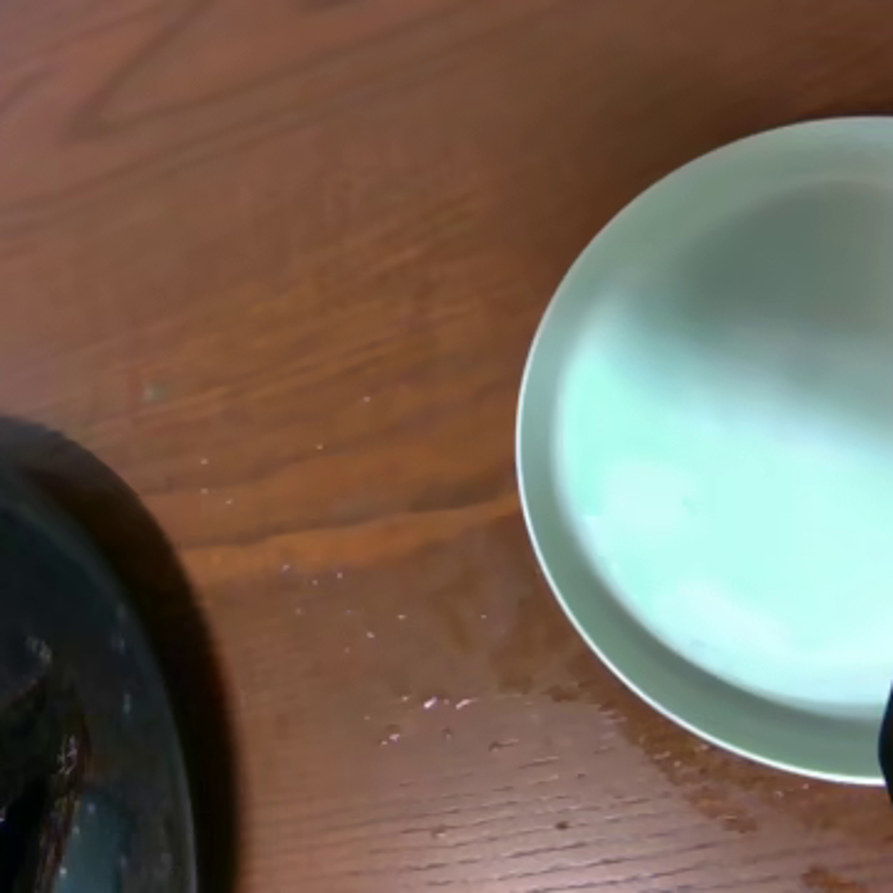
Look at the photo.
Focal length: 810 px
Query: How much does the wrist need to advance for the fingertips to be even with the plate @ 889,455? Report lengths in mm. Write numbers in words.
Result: One hundred forty-five millimetres
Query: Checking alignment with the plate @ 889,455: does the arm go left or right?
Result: Right
